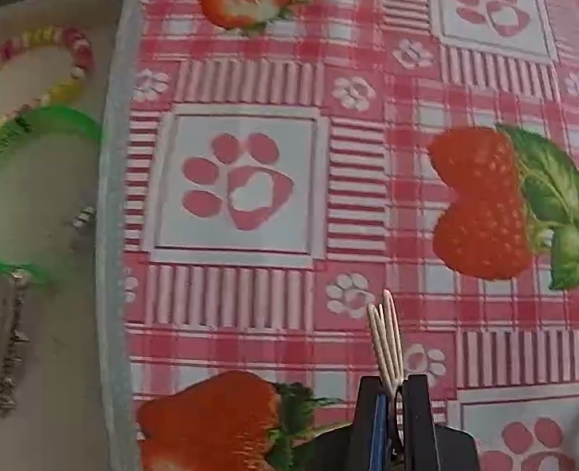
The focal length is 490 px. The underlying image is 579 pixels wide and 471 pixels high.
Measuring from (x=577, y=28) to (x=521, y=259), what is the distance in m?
0.17

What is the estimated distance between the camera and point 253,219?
205 millimetres

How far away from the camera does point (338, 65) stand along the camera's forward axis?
228 mm

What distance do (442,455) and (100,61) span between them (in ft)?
0.73

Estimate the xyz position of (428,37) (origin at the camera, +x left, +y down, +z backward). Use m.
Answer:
(-0.069, -0.106, -0.237)

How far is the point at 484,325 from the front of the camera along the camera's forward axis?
0.639ft

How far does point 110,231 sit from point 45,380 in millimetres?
68

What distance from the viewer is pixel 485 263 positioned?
0.20 meters

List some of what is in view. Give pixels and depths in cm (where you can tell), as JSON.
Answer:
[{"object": "bead bracelet", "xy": [72, 45]}, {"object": "tray", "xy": [116, 165], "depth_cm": 18.7}]

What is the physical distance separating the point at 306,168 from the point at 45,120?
12.6 cm

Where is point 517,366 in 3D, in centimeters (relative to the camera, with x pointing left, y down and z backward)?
(-9.7, 5.7, -19.0)

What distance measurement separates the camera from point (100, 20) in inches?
8.76

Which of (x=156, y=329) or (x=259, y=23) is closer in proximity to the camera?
(x=156, y=329)

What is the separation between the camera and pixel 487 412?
185 mm

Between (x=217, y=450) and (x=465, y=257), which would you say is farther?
(x=465, y=257)

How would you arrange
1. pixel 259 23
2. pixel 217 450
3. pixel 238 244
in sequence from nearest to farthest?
pixel 217 450
pixel 238 244
pixel 259 23

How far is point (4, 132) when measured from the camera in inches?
8.05

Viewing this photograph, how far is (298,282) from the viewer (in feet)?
0.65
